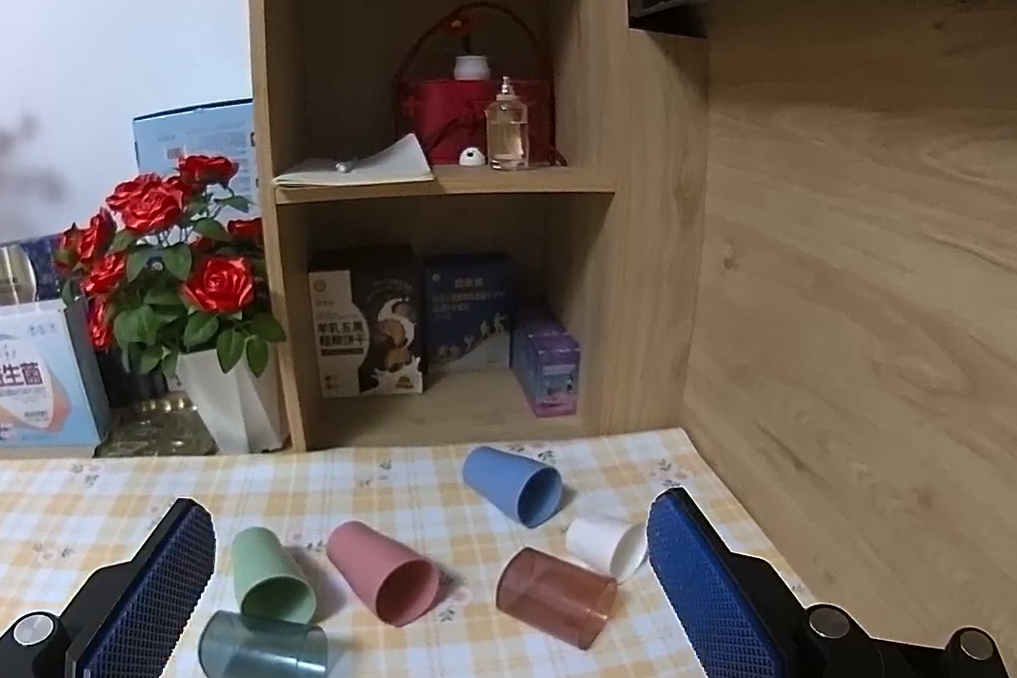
Judging by the image, how wide do you think the blue cup at (517, 485) is? -> 6.3 cm
What is the distance between the pink cup at (389, 575) and the white cup at (612, 545), measured point to point? -> 21.1 cm
Please, the length of the blue cup at (517, 485)? -> 12.3 cm
How far is it from the brown translucent cup at (548, 592) over to the green cup at (273, 588)? -> 25.5 cm
Work out how far the pink cup at (389, 575) is from the camera's viewpoint. -> 48.0 cm
